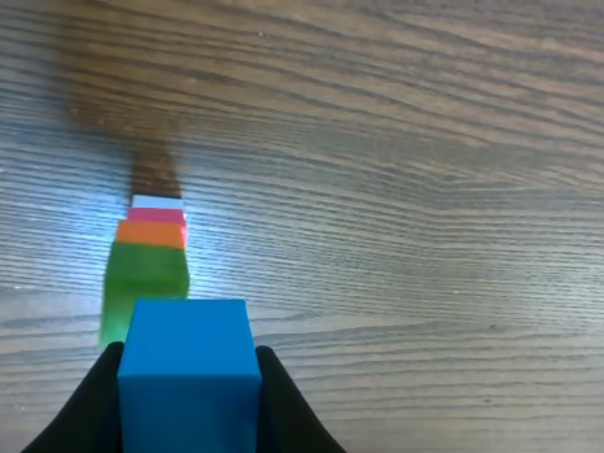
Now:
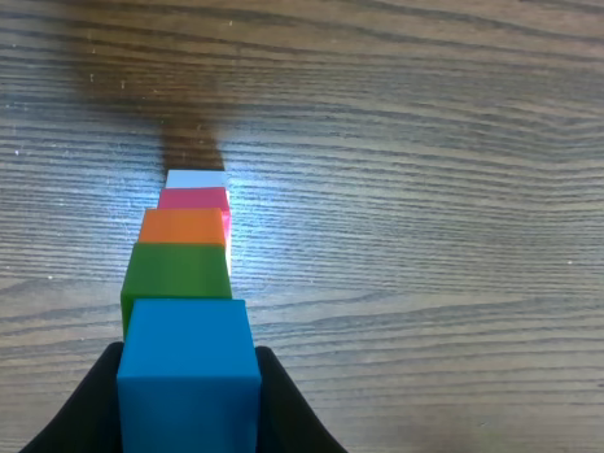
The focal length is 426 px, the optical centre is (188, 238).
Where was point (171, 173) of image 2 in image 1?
[136, 197]
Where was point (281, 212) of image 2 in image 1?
[227, 237]
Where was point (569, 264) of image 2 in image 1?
[455, 293]
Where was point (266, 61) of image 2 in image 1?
[220, 112]
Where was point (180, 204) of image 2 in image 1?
[147, 219]
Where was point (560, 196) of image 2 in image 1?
[445, 237]
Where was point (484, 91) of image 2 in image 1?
[385, 150]
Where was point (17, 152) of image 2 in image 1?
[0, 170]
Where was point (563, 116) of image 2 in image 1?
[442, 173]
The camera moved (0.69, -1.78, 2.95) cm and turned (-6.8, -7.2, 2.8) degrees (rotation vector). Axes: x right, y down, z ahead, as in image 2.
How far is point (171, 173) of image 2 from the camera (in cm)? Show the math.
Same point in image 1: (136, 197)
Lens distortion: small
Without the rotation = (136, 197) rotated by (6.8, 7.2, -2.8) degrees = (186, 147)
Parallax in y = 147 - 173 = -26 px
Pixels from centre = 147 - 238 = -91 px
Depth = (focal length · move down - pixels from centre · move ahead) / parallax = (426 · (-1.78) - (-91) · 2.95) / (-26) = (-758.28 - (-268.45)) / (-26) = -489.83 / (-26) = 18.8 cm
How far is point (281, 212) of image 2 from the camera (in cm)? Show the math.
Same point in image 1: (227, 237)
Lens distortion: small
Without the rotation = (227, 237) rotated by (6.8, 7.2, -2.8) degrees = (281, 182)
Parallax in y = 182 - 212 = -30 px
Pixels from centre = 182 - 238 = -56 px
Depth = (focal length · move down - pixels from centre · move ahead) / parallax = (426 · (-1.78) - (-56) · 2.95) / (-30) = (-758.28 - (-165.2)) / (-30) = -593.08 / (-30) = 19.8 cm
